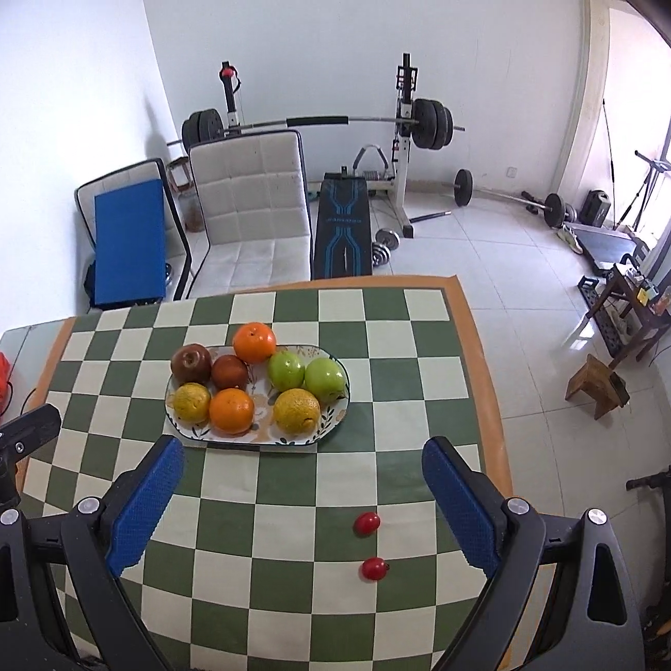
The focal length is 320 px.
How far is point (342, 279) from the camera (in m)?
0.604
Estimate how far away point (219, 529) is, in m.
0.372
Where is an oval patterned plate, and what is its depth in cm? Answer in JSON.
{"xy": [262, 392], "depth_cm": 47.5}
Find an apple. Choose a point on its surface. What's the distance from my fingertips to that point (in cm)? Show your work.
Where the fingertips would meet: pixel (303, 438), depth ≈ 12.9 cm
Apple: pixel (190, 364), depth ≈ 44.2 cm
Forward = object depth - fingertip depth = 44.2 - 12.9 = 31.3 cm
Right of the fingertips ≈ -16.1 cm
Down from the fingertips ≈ -1.6 cm
Distance = √(forward² + right² + down²) = √(31.3² + (-16.1)² + (-1.6)²) = 35.2 cm
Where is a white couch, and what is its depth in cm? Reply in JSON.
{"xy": [251, 182], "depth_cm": 101.0}
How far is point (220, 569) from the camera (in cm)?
34.0
